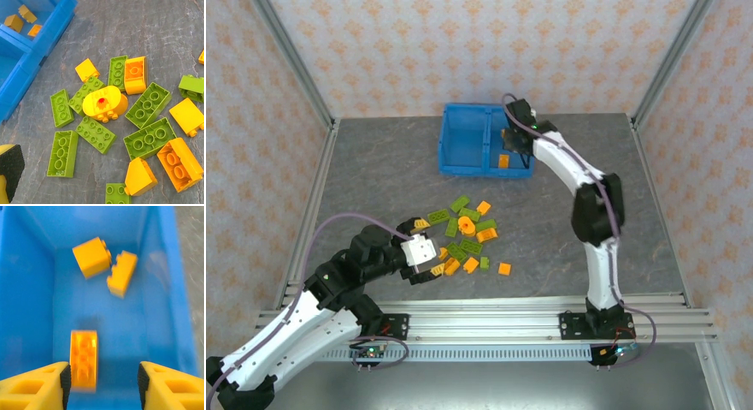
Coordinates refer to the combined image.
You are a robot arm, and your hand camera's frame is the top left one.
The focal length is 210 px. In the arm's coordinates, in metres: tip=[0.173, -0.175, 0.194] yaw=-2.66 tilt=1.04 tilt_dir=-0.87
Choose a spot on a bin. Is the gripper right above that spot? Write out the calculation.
Bin: pixel (62, 8)
Spot straight below the gripper: (179, 184)
Error right in the image ≈ -0.190 m
Error up in the image ≈ 0.338 m
Image right, in the arm's axes = (cos(yaw), sin(yaw)) = (cos(-2.66), sin(-2.66)) = (-0.886, -0.463)
Image up, in the arm's axes = (-sin(yaw), cos(yaw)) = (0.463, -0.886)
Move = error right · image right + error up · image up = -0.190 · (-0.886, -0.463) + 0.338 · (0.463, -0.886) = (0.325, -0.211) m
New position = tip + move = (0.173, -0.175) + (0.325, -0.211) = (0.498, -0.386) m
Length of the move = √(0.325² + (-0.211)²) = 0.387 m
Lined up (within 0.02 m)? 0.387 ≥ 0.02, so no
